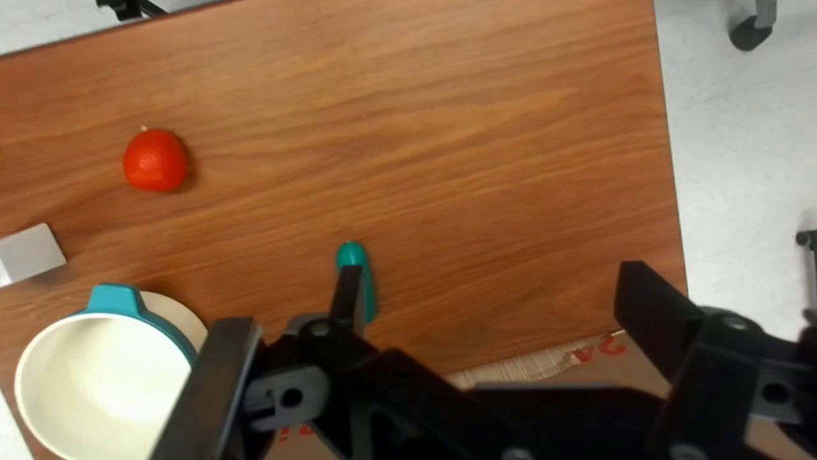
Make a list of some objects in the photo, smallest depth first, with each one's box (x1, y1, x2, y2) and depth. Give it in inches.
1. red tomato: [123, 129, 188, 192]; 13.4 in
2. white bowl: [15, 285, 207, 460]; 15.1 in

